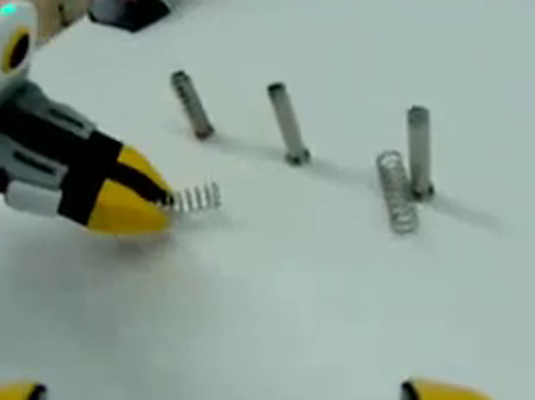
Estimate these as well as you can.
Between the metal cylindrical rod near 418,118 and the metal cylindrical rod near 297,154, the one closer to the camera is the metal cylindrical rod near 418,118.
